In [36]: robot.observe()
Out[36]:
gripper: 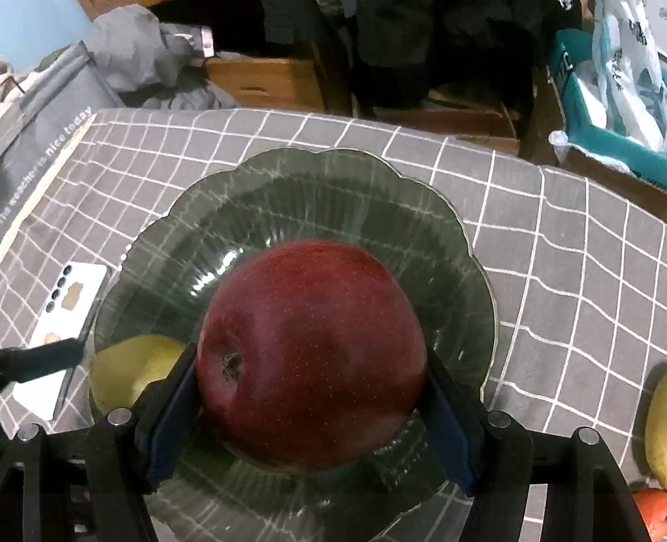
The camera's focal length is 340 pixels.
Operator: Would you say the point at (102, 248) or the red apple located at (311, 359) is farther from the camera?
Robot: That would be the point at (102, 248).
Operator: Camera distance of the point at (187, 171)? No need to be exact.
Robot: Estimated at 298 mm.
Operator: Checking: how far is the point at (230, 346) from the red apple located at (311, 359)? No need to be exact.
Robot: It comes to 23 mm.
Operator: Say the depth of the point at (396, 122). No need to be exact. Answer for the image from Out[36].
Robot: Roughly 625 mm.
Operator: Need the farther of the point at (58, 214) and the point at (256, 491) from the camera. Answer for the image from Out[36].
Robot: That would be the point at (58, 214).
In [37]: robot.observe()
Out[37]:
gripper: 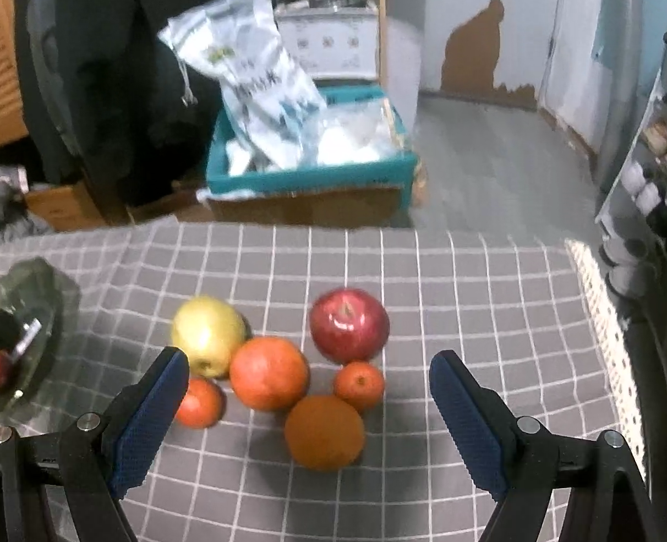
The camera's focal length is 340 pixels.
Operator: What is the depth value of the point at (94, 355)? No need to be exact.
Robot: Approximately 285 mm.
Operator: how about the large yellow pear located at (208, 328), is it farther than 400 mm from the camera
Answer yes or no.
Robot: no
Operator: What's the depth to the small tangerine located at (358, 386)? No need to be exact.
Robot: 266 mm.
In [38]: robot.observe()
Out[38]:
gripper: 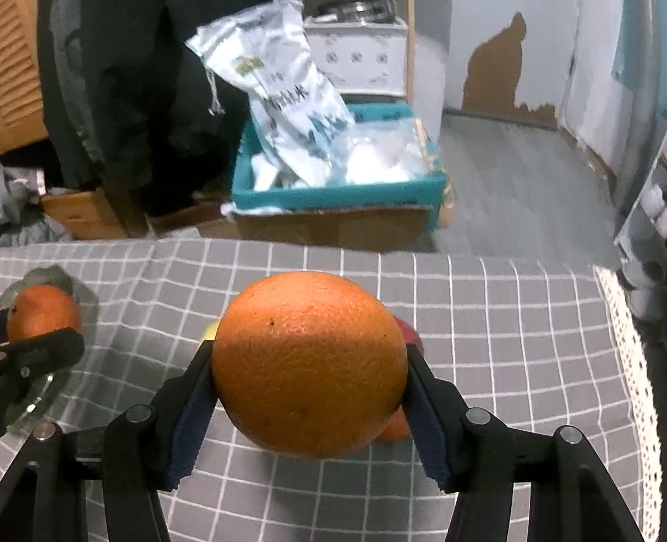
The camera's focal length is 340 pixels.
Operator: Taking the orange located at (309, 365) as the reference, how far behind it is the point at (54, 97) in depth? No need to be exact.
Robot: The point at (54, 97) is farther by 376 mm.
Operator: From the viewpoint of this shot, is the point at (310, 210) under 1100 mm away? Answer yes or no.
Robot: yes
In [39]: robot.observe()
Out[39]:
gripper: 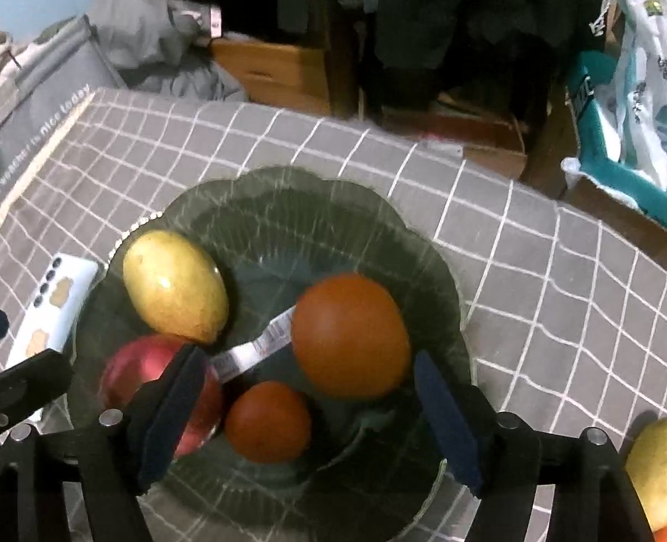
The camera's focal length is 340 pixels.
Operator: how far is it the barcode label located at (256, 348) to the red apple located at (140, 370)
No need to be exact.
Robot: Straight line: 80 mm.
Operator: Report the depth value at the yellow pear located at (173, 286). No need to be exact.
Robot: Approximately 177 mm.
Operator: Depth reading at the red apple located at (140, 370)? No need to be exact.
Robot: I'd estimate 146 mm.
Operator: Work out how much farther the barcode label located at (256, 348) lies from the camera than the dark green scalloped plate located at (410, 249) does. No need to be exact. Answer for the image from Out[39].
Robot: Roughly 36 mm farther from the camera.
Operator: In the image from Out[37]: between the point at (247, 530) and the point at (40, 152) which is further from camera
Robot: the point at (40, 152)
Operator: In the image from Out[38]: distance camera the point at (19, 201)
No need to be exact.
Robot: It's 649 mm away.
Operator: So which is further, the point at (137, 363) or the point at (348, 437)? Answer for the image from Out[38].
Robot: Looks like the point at (137, 363).
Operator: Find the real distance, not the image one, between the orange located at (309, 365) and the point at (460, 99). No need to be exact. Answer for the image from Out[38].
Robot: They're about 1701 mm apart.
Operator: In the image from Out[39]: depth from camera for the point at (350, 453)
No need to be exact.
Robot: About 174 mm from the camera.
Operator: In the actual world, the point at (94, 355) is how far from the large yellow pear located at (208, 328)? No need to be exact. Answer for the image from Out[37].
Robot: It comes to 152 mm.
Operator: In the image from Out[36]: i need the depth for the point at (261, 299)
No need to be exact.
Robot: About 85 mm.
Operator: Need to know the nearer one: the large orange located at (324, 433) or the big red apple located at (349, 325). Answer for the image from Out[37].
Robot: The large orange.
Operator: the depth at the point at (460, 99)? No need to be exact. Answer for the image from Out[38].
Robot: Somewhere near 1416 mm.
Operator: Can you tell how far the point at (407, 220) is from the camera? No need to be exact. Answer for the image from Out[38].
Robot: The point at (407, 220) sits about 568 mm away.
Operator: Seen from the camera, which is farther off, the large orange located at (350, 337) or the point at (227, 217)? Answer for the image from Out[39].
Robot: Looks like the point at (227, 217).
